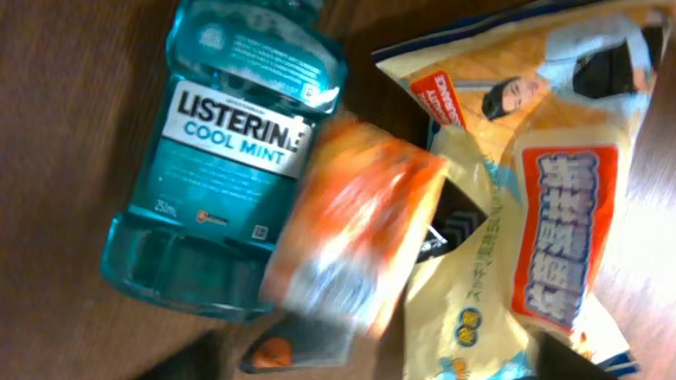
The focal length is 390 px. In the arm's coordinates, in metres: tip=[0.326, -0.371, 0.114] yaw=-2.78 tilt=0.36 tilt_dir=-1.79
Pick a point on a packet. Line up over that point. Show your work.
Packet: pixel (343, 258)
Where the gripper would land: (342, 274)
Offset right in the picture ≈ 0.001 m
Offset up in the picture ≈ 0.007 m
Picture right, in the arm's axes = (cos(yaw), sin(yaw)) = (cos(-2.78), sin(-2.78)) = (-0.935, -0.354)
Picture up, in the arm's axes = (-sin(yaw), cos(yaw)) = (0.354, -0.935)
Move = offset right × picture right + offset up × picture up = 0.001 × (-0.935, -0.354) + 0.007 × (0.354, -0.935) = (0.002, -0.007) m
New position = tip + move = (0.326, -0.371) + (0.002, -0.007) = (0.328, -0.378) m
Length of the move = √(0.002² + (-0.007)²) = 0.007 m
Lined up already (within 0.02 m)? 0.007 < 0.02, so yes
